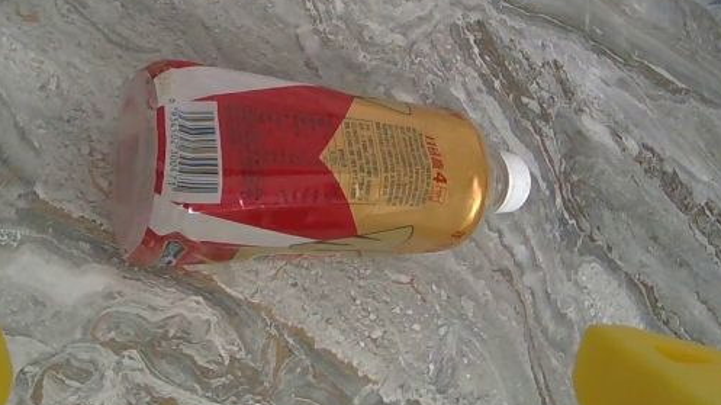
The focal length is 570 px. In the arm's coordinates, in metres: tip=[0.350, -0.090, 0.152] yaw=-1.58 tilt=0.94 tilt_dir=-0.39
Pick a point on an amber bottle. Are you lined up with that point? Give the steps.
Amber bottle: pixel (305, 174)
Where the gripper would land if it went straight down: (119, 372)
Error right in the image ≈ 0.040 m
Error up in the image ≈ 0.060 m
Image right, in the arm's axes = (cos(yaw), sin(yaw)) = (cos(-1.58), sin(-1.58)) = (-0.009, -1.000)
Image up, in the arm's axes = (-sin(yaw), cos(yaw)) = (1.000, -0.009)
Move = error right × image right + error up × image up = 0.040 × (-0.009, -1.000) + 0.060 × (1.000, -0.009) = (0.060, -0.041) m
Goal = tip + move = (0.350, -0.090) + (0.060, -0.041) = (0.410, -0.131) m
Distance to move = √(0.060² + (-0.041)²) = 0.073 m
Lined up (within 0.02 m)? 0.073 ≥ 0.02, so no
